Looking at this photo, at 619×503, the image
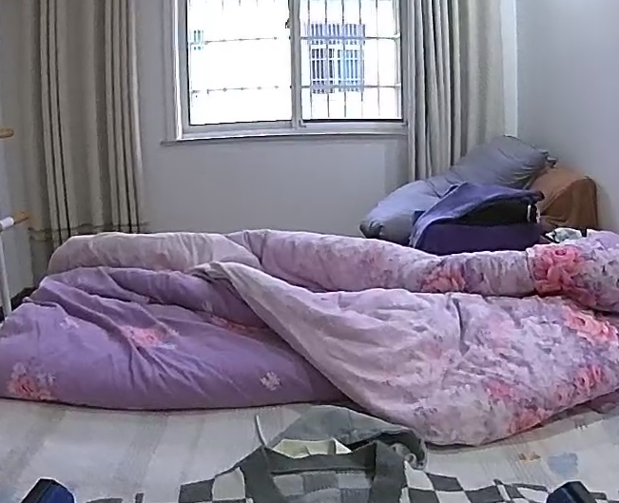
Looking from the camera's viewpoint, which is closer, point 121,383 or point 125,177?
point 121,383

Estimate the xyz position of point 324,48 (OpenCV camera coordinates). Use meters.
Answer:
(0.088, -1.199, 3.298)

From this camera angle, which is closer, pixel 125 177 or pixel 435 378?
pixel 435 378

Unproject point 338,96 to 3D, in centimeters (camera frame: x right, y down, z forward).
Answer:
(16.4, -90.8, 333.9)

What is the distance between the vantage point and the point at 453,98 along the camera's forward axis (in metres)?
3.166

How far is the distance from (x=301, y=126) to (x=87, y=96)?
1230 mm

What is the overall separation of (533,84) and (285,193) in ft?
4.985

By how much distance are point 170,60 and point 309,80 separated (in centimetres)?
80.4

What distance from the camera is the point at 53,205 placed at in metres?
3.128

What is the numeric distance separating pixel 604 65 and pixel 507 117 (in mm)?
1050

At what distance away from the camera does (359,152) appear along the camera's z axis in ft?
10.799

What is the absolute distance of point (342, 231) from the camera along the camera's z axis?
131.04 inches

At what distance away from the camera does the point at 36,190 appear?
3.125 metres

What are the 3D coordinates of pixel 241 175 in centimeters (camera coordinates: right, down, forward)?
(-38.2, -43.1, 326.6)

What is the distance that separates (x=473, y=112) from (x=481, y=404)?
265.1 centimetres

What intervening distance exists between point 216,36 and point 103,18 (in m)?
0.671

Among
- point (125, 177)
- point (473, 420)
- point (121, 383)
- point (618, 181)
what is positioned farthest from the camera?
point (125, 177)

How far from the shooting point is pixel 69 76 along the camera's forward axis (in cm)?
301.7

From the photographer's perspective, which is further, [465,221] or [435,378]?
[465,221]

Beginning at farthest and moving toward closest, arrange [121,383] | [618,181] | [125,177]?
[125,177] > [618,181] > [121,383]

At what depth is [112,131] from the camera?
3.087 meters

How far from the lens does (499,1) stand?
3114 millimetres

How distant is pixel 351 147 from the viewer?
10.789ft
